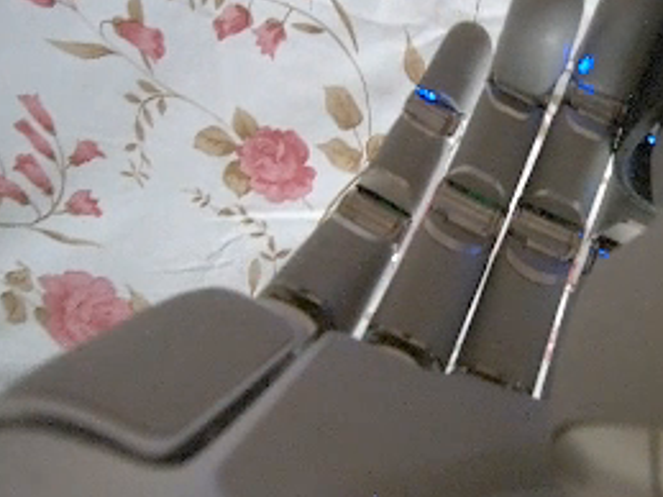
please estimate depth for the spot at pixel column 16, row 336
Reply in plain English.
Answer: From the look of it, the spot at pixel column 16, row 336 is 541 millimetres from the camera.
Distance of the spot at pixel column 8, row 85 from the lens? Reply in plain English.
Answer: The camera is separated from the spot at pixel column 8, row 85 by 405 millimetres.
Camera-to-spot at pixel column 252, row 157 range? Reply in plain English.
Answer: In camera coordinates, the spot at pixel column 252, row 157 has a depth of 376 millimetres.
The spot at pixel column 636, row 126 and the spot at pixel column 321, row 78: how much farther off is the second one? Reply in plain English.
Answer: How much farther the spot at pixel column 321, row 78 is than the spot at pixel column 636, row 126 from the camera: 233 millimetres.
What is the distance between the spot at pixel column 8, row 85 and the spot at pixel column 147, row 114, measured point to point? Reply in plain English.
Answer: The distance separating the spot at pixel column 8, row 85 and the spot at pixel column 147, row 114 is roughly 79 millimetres.
How far does the camera sit from the spot at pixel column 147, row 114? Reply in plain English.
Answer: The camera depth at the spot at pixel column 147, row 114 is 384 millimetres.
Find the real distance, not the image one, between the spot at pixel column 252, row 157 and the spot at pixel column 157, row 152. Reply in plain English.
Answer: The Euclidean distance from the spot at pixel column 252, row 157 to the spot at pixel column 157, row 152 measures 59 millimetres.
